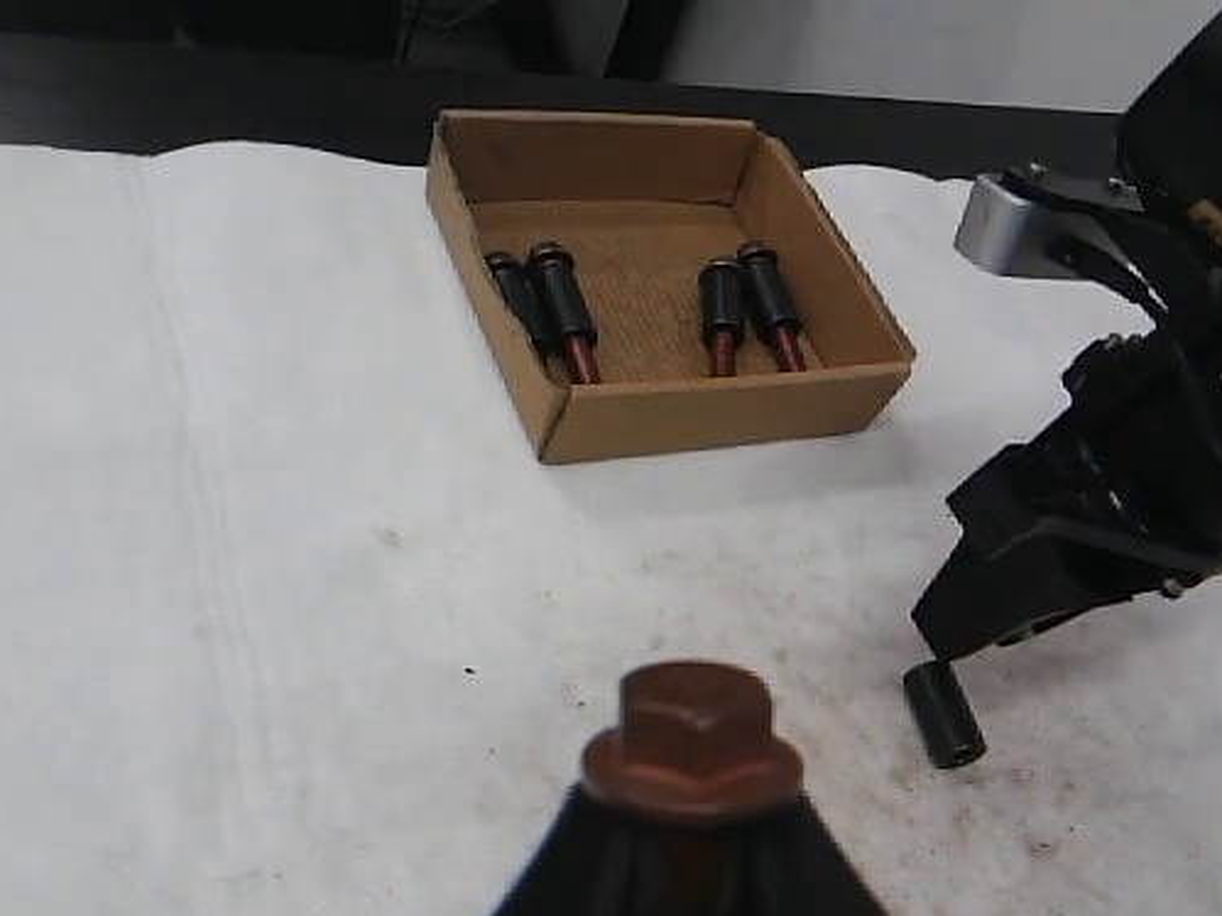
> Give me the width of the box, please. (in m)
0.167 m
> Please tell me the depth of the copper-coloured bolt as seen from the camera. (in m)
0.103 m
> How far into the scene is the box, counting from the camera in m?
0.443 m
